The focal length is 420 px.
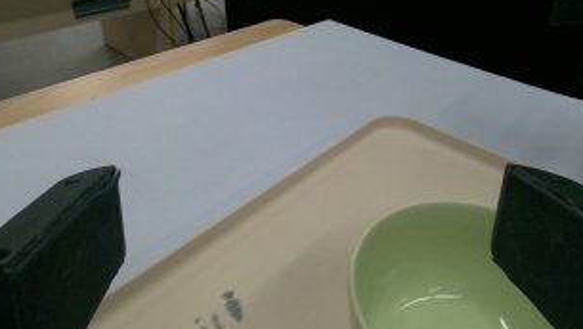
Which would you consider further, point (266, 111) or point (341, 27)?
point (341, 27)

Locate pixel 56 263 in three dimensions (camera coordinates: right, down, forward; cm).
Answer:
(-3.8, 1.6, 6.4)

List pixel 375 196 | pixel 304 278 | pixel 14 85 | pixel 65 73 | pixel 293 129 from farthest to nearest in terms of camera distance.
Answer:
pixel 65 73, pixel 14 85, pixel 293 129, pixel 375 196, pixel 304 278

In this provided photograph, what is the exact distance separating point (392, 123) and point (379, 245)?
0.209 meters

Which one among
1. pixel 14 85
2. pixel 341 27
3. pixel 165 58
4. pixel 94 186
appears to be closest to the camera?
pixel 94 186

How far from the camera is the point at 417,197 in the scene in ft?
1.048

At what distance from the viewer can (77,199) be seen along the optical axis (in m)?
0.074

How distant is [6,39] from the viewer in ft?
3.743

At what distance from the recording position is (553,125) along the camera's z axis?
43.4 cm

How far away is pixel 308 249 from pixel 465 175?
0.531ft

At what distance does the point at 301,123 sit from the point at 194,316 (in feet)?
0.725

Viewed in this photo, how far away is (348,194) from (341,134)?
85 millimetres

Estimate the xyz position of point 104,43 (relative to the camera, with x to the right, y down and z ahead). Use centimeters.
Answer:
(-87.4, -56.7, 185.5)

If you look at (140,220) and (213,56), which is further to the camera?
(213,56)

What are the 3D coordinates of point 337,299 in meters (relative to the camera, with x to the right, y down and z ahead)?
(0.026, 0.077, 0.239)

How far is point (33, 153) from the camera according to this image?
0.316 meters

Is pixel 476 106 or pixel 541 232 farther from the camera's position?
pixel 476 106

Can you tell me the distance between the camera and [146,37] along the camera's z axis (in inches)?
62.79

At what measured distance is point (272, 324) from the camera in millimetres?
221

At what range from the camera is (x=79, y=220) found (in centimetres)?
7.1

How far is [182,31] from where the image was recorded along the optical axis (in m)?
1.596

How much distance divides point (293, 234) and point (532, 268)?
19.5 cm

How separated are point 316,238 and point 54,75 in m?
1.648
